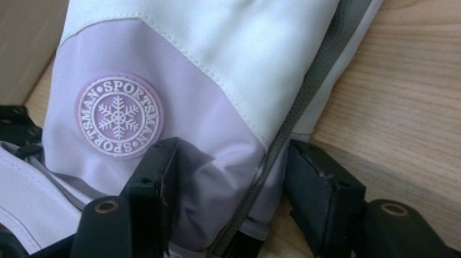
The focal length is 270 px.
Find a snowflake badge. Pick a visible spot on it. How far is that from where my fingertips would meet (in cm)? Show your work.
Where the fingertips would meet: pixel (227, 165), depth ≈ 11.2 cm
Snowflake badge: pixel (119, 116), depth ≈ 10.2 cm
Forward = object depth − fingertip depth = 10.2 − 11.2 = -1.0 cm
Right of the fingertips ≈ -4.1 cm
Down from the fingertips ≈ -1.9 cm
Straight-line distance = √(forward² + right² + down²) = √((-1.0)² + (-4.1)² + (-1.9)²) = 4.6 cm
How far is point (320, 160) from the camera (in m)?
0.079
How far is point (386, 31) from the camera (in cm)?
11.4
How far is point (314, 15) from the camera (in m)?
0.086
